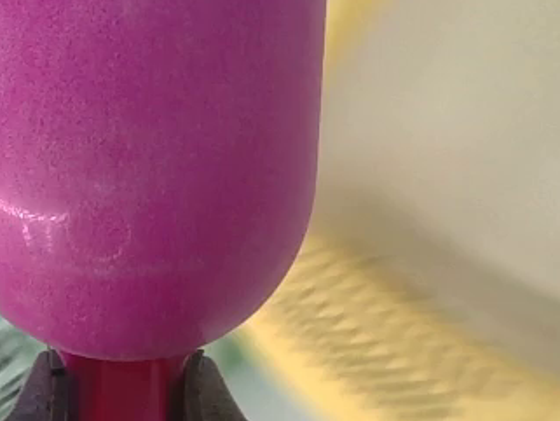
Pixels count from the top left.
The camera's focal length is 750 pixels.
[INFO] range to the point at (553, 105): 0.50m
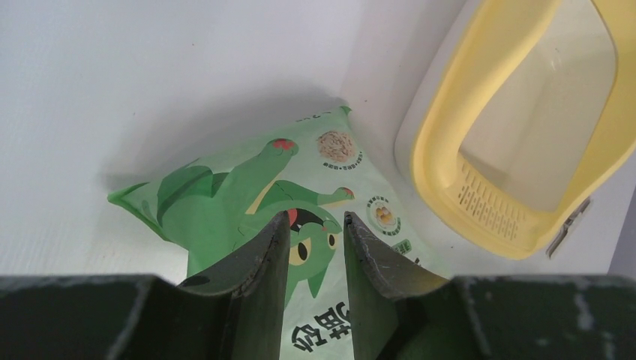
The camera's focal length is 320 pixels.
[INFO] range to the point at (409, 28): 0.42m
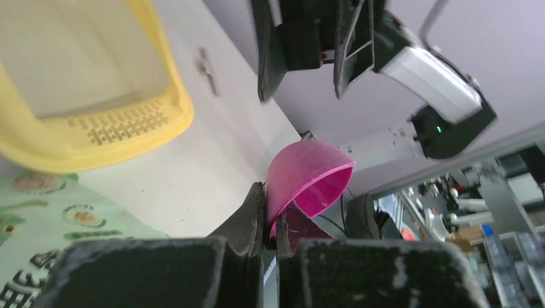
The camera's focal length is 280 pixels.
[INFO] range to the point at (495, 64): 0.66m
